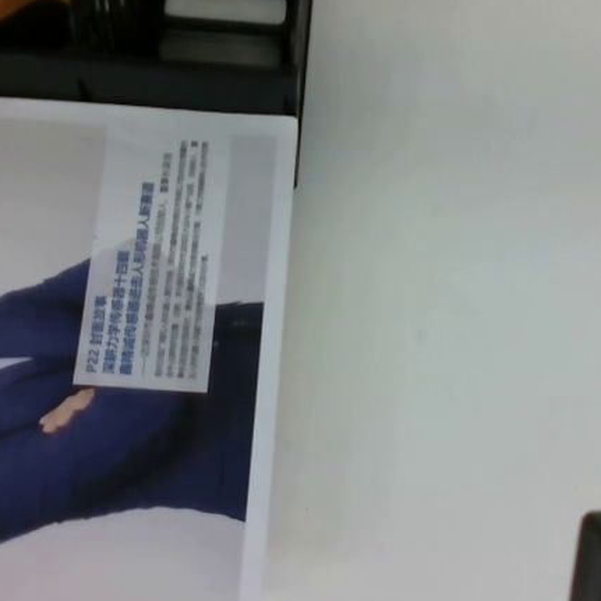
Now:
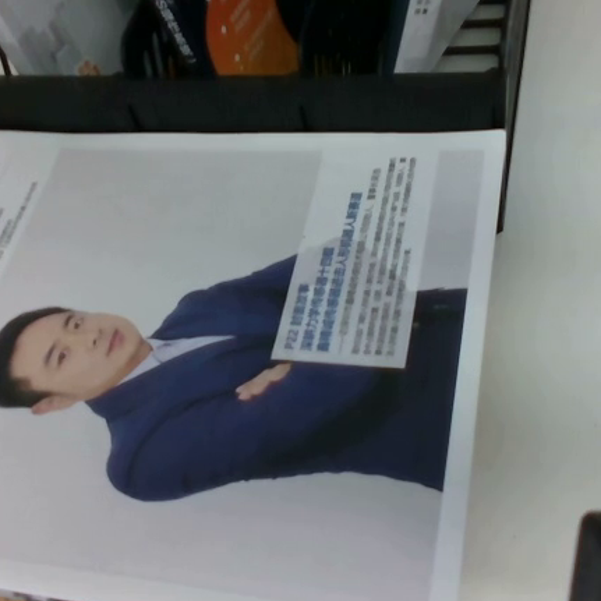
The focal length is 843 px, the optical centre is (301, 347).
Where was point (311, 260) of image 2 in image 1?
[106, 266]
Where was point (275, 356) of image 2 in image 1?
[77, 380]
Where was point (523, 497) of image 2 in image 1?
[317, 468]
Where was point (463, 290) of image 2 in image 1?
[260, 304]
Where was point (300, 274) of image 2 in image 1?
[95, 283]
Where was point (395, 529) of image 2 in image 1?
[204, 561]
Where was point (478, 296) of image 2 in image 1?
[275, 308]
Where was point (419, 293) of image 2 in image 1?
[217, 307]
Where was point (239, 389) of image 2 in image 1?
[42, 420]
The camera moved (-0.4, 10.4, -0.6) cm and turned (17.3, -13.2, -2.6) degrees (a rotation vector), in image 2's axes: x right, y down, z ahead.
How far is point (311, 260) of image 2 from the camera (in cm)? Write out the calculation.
Match in image 1: (106, 266)
Lens distortion: small
Without the rotation = (106, 266) rotated by (-17.3, 13.2, 2.6) degrees = (301, 519)
Shift in y = 519 - 260 = 259 px
Pixels from centre = 519 - 347 = 172 px
Depth = (focal length * move down - pixels from centre * move ahead) / shift = (843 * 10.4 - 172 * (-0.6)) / 259 = (8767.2 - (-103.2)) / 259 = 8870.4 / 259 = 34.2 cm
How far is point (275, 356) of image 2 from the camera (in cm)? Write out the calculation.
Match in image 1: (77, 380)
Lens distortion: small
Without the rotation = (77, 380) rotated by (-17.3, 13.2, 2.6) degrees = (264, 635)
Shift in y = 635 - 356 = 279 px
Pixels from centre = 635 - 347 = 288 px
Depth = (focal length * move down - pixels from centre * move ahead) / shift = (843 * 10.4 - 288 * (-0.6)) / 279 = (8767.2 - (-172.8)) / 279 = 8940 / 279 = 32.0 cm
